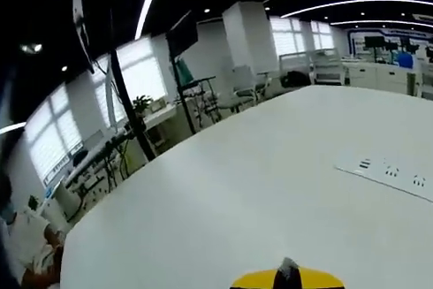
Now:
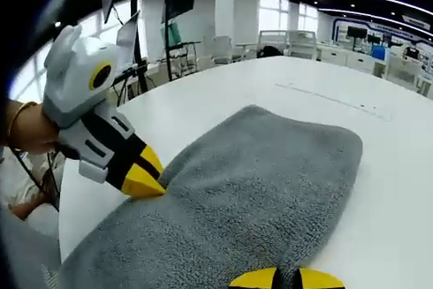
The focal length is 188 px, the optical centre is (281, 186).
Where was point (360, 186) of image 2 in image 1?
out of view
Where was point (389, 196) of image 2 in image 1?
out of view
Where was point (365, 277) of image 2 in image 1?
out of view
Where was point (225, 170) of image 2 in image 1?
out of view
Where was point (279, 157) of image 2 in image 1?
out of view
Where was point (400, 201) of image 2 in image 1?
out of view
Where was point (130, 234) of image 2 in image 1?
out of view
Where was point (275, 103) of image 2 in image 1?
[362, 269]
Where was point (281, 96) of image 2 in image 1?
[365, 226]
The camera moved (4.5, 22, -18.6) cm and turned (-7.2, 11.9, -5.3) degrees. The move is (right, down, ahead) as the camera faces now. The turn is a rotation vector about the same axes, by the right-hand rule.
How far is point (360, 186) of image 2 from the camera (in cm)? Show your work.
In image 1: out of view, so can't triangulate
Depth by eye ≈ 19.5 cm
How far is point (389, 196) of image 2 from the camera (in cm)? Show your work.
In image 1: out of view, so can't triangulate
Depth by eye ≈ 18.5 cm
